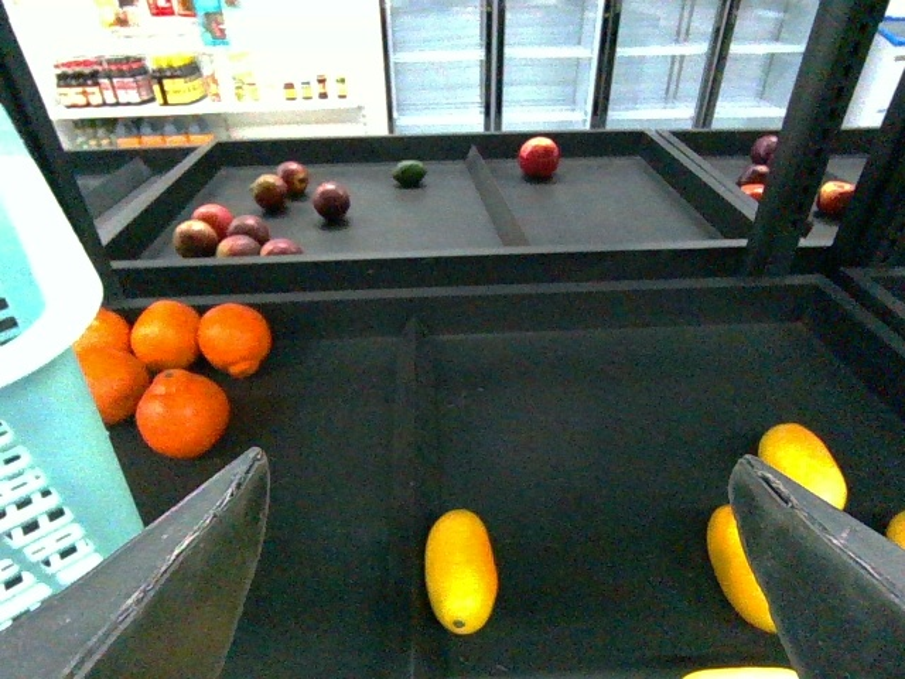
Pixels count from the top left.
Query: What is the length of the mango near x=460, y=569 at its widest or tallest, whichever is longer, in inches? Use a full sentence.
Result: Judging from the image, the mango near x=460, y=569 is about 4.2 inches long.
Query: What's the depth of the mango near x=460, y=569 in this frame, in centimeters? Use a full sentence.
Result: The mango near x=460, y=569 has a depth from the camera of 46.9 centimeters.
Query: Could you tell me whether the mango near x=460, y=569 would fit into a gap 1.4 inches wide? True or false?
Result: False
